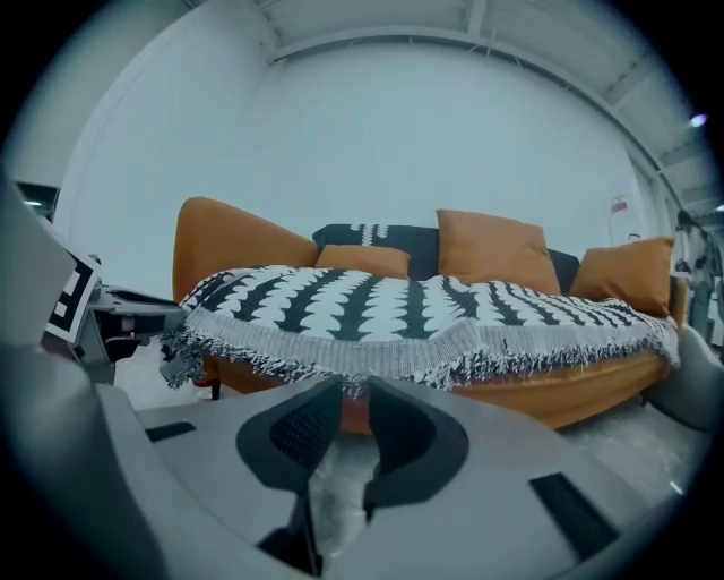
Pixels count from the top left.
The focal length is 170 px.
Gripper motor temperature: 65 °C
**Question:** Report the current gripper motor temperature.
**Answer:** 65 °C

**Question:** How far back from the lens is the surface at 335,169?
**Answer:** I'd say 84 cm.

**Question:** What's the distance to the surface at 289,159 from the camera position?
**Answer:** The depth is 85 cm.

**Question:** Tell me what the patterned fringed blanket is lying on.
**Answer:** The blanket is lying on the seat of an orange-brown sofa.

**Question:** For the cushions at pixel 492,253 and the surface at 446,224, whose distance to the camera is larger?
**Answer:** I think the surface at 446,224.

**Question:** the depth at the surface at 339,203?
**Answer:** Maybe 85 cm.

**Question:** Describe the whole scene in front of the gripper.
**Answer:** An orange-brown sofa stands against a plain pale wall, with several cushions on it and a black and white fringed blanket spread over its seat. The dark-tipped jaws of a gripper are in the foreground, and another piece of robotic equipment with a black and white marker is at the left. Ceiling beams are visible overhead.

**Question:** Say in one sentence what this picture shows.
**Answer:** It is a wide fisheye view over a gripper's jaws towards a sofa with cushions and a black and white patterned blanket.

